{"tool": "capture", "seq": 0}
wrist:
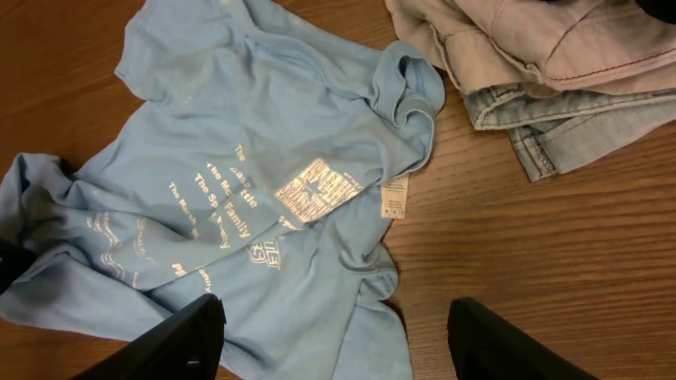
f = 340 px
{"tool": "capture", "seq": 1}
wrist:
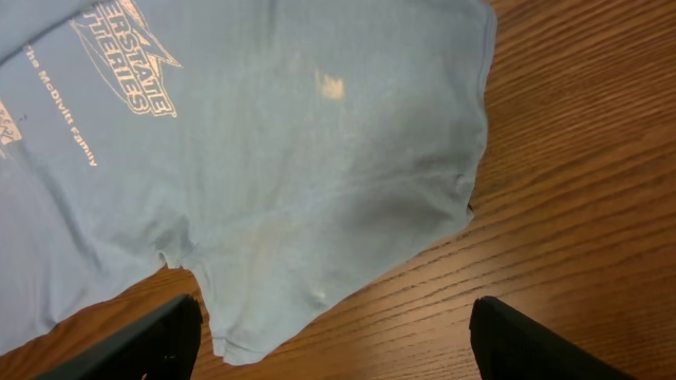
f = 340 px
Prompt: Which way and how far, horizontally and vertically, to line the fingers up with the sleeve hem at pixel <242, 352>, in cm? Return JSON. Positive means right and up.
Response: {"right_cm": -7.5, "up_cm": -16.3}

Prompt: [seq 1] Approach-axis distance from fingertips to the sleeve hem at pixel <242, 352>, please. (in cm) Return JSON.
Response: {"estimate_cm": 12.3}

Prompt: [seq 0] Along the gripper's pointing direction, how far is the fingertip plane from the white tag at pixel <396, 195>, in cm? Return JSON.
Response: {"estimate_cm": 19.6}

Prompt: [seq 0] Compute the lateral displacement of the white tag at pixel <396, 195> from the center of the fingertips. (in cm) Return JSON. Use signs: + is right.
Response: {"right_cm": 5.2}

